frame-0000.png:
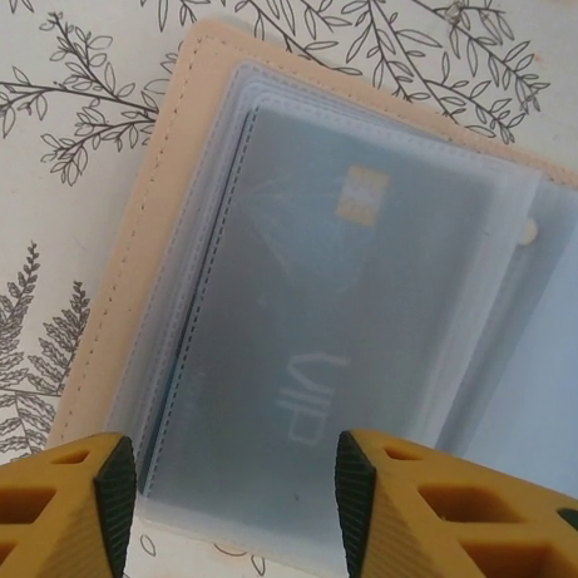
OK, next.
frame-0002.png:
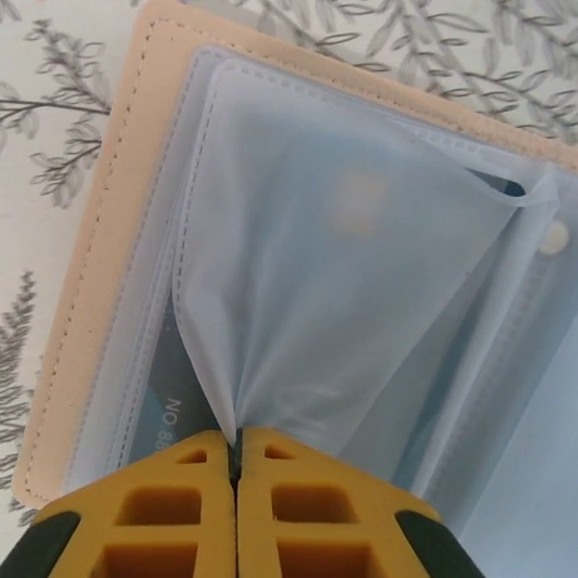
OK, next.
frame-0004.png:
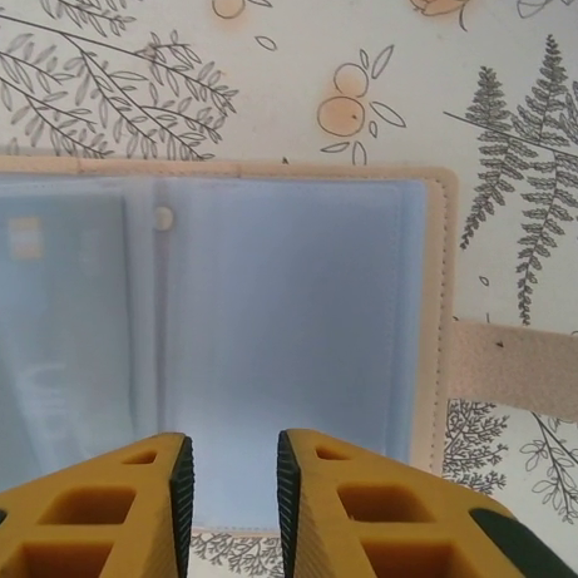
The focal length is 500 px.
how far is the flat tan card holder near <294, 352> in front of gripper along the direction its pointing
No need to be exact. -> Moving straight along its axis, the tool tip reaches the level of the flat tan card holder near <294, 352> after 5 cm.
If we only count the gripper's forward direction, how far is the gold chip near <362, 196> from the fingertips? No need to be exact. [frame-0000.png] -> In the gripper's forward direction, the gap from the tips to the gold chip near <362, 196> measures 3 cm.
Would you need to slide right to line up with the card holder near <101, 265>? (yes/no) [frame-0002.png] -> no
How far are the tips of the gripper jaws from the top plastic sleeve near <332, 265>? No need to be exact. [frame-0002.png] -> The gap from the gripper tips to the top plastic sleeve near <332, 265> is around 4 cm.
